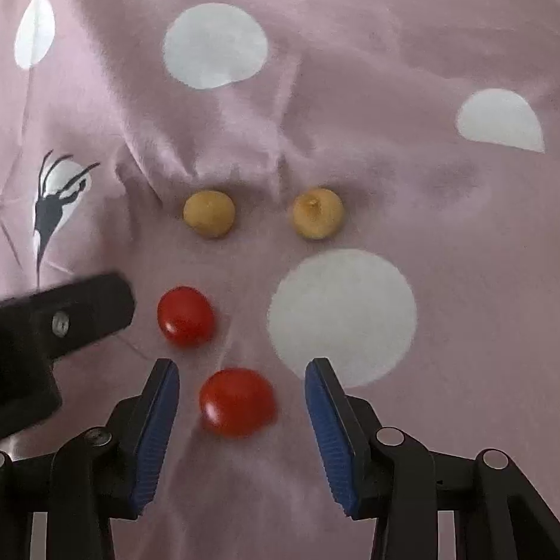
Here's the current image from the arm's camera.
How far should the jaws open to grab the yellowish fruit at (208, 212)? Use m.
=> For the yellowish fruit at (208, 212), the width is 0.027 m.
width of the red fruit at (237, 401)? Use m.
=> Edge to edge, the red fruit at (237, 401) spans 0.029 m.
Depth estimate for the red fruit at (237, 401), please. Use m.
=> The distance from the camera to the red fruit at (237, 401) comes out to 0.133 m.
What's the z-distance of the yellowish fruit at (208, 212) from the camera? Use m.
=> The distance from the camera to the yellowish fruit at (208, 212) comes out to 0.190 m.
